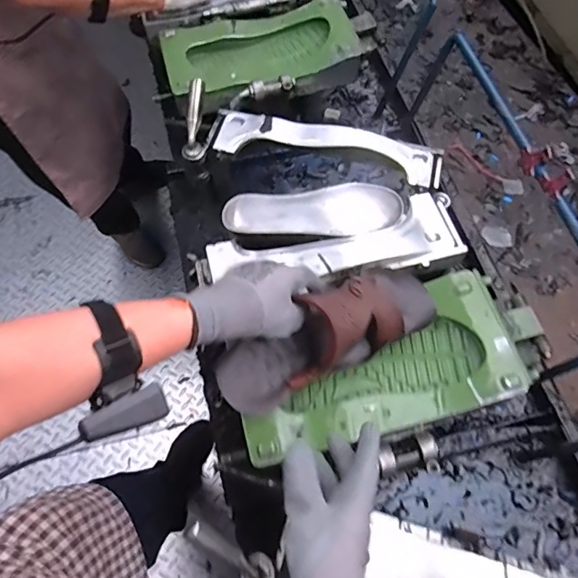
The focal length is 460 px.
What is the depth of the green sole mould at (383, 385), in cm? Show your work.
Endpoints: (242, 417), (537, 318)
Physical span ≈ 39.2 cm
Span in the image = √((537 − 242)² + (417 − 318)²) = 311 px
Depth = focal length × physical span / span in the image = 460 × 39.2 / 311 = 58.0 cm
